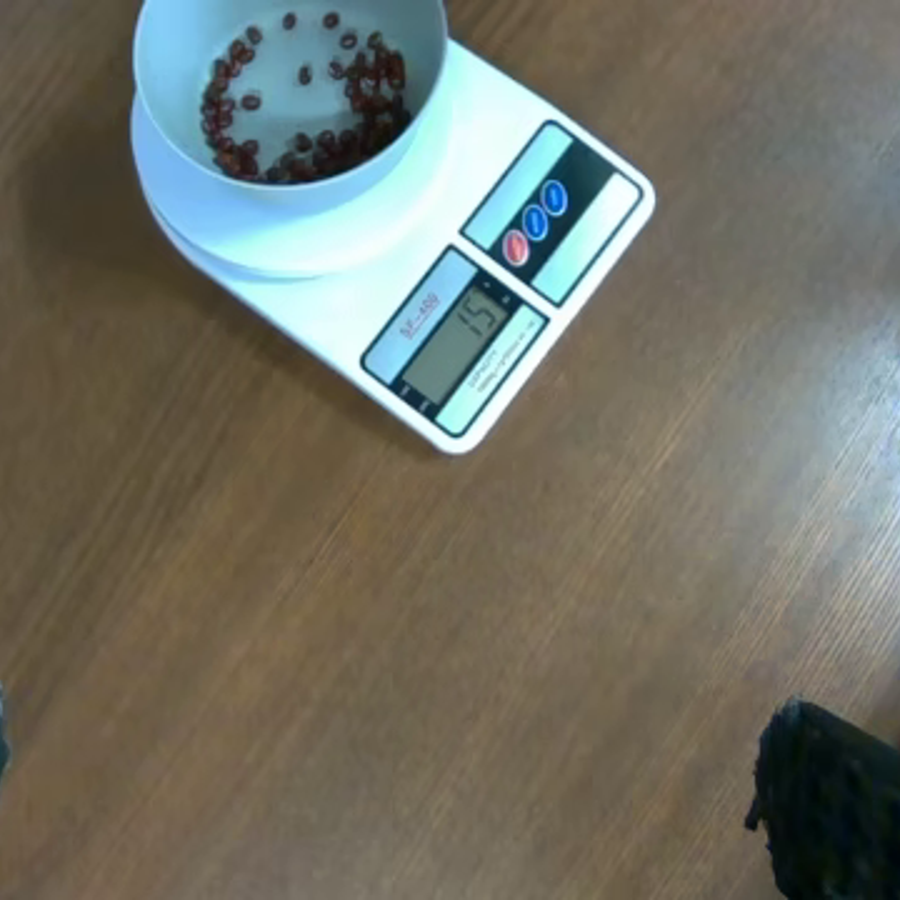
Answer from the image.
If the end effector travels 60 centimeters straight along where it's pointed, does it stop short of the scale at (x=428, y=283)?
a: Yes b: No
b
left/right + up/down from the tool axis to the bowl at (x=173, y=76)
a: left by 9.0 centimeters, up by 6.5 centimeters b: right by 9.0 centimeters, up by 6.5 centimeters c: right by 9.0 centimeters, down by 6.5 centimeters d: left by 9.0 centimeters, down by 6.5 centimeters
a
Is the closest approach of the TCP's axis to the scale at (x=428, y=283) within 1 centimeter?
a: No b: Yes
a
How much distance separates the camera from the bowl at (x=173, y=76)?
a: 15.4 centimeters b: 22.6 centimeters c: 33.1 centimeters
c
